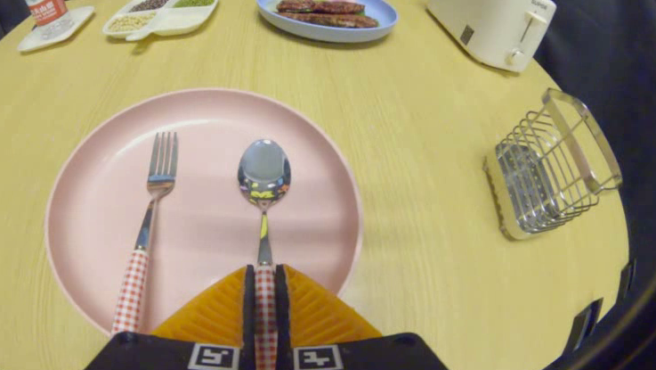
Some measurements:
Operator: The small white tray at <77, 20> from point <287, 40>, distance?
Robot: Roughly 36.2 cm.
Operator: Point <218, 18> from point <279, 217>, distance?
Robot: Roughly 33.2 cm.
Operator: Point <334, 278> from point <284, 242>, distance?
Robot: Roughly 4.0 cm.
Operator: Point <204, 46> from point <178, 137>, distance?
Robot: Roughly 16.1 cm.
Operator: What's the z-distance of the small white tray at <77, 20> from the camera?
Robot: It's about 24.4 cm away.
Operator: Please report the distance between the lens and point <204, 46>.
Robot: It's 26.8 cm away.
